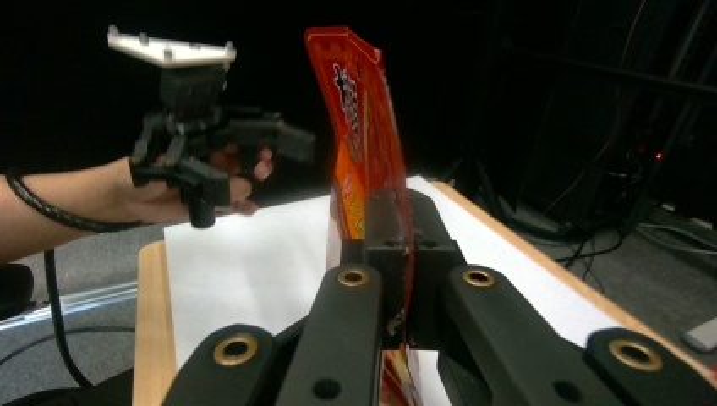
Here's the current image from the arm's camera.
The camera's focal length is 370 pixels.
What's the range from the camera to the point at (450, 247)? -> 0.079 metres
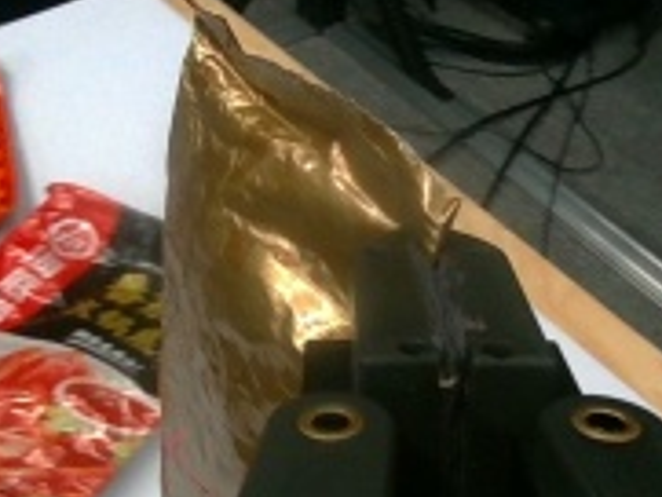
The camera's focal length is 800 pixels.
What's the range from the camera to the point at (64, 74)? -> 0.592 metres
